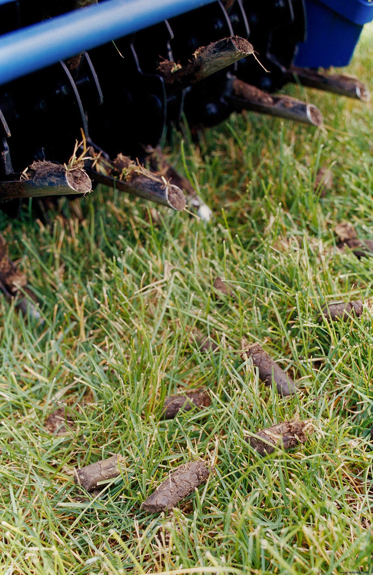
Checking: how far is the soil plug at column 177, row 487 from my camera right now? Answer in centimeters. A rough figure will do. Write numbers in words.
Fifty-one centimetres.
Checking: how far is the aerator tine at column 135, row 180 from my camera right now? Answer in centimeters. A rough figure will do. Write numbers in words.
Sixty-two centimetres.
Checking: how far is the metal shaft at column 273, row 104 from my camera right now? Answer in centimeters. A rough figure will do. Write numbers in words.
Seventy-two centimetres.
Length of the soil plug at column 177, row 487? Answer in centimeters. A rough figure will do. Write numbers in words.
Five centimetres.
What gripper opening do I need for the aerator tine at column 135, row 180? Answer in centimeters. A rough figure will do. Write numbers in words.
Two centimetres.
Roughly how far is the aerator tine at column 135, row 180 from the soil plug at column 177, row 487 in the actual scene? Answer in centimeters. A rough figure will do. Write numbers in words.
Twenty-four centimetres.
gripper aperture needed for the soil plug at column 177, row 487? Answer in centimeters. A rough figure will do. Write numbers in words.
Two centimetres.
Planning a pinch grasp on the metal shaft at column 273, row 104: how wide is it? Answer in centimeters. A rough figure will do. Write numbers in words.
Two centimetres.
